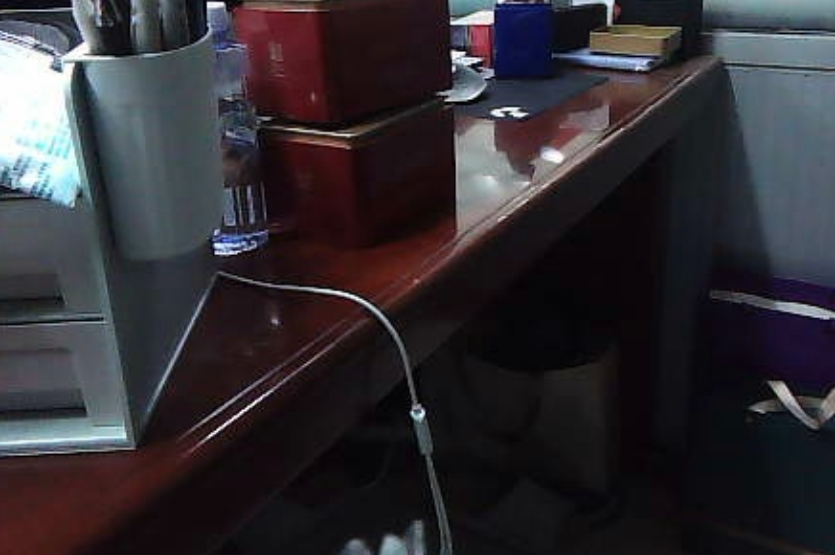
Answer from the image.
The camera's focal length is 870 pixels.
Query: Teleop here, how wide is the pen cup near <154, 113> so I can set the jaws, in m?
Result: My estimate is 0.055 metres.
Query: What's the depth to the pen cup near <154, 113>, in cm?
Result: 38.1 centimetres from the camera.
